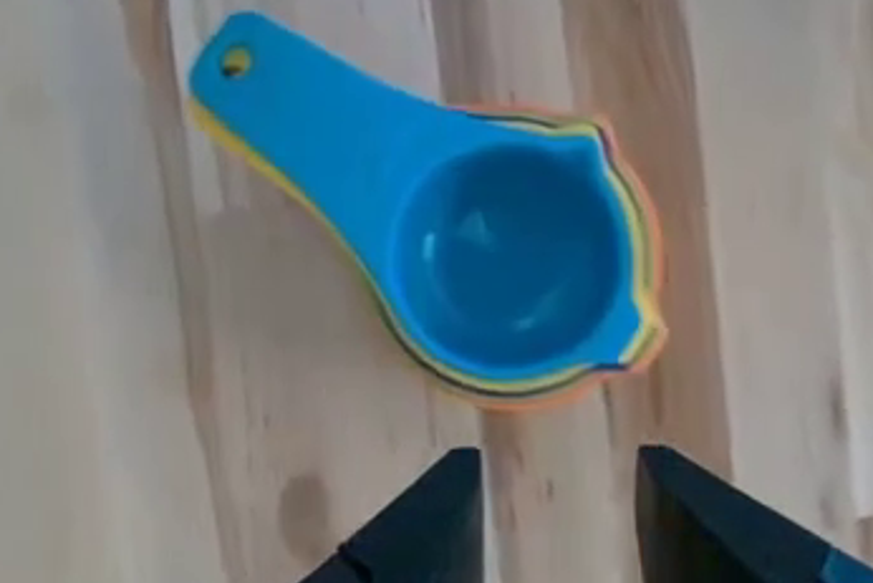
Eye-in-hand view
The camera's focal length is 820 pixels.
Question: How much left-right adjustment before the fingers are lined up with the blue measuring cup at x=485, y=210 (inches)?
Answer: Around 0.5 inches left.

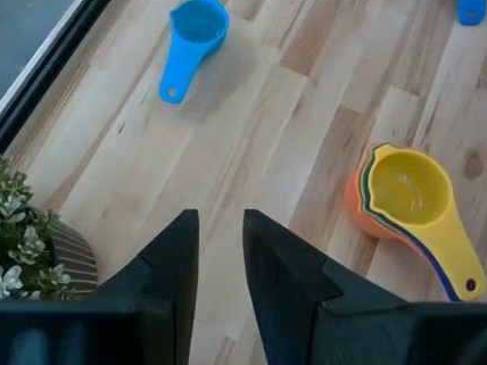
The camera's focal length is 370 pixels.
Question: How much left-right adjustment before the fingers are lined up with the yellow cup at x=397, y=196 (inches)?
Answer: Around 7.4 inches right.

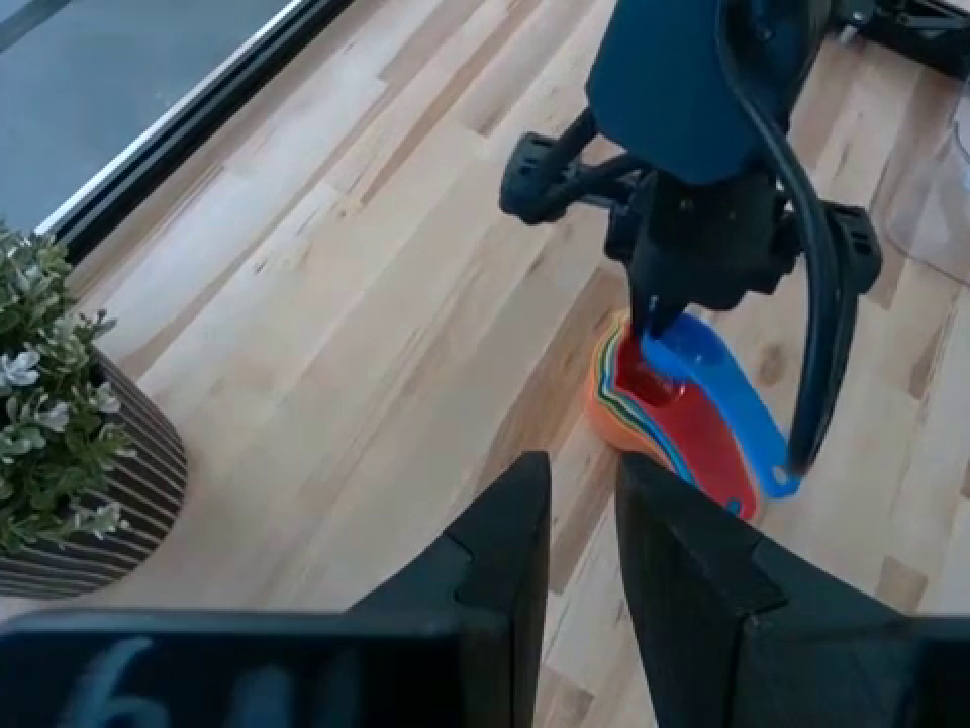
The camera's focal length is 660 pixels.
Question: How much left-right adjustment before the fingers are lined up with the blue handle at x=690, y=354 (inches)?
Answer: Around 3.1 inches right.

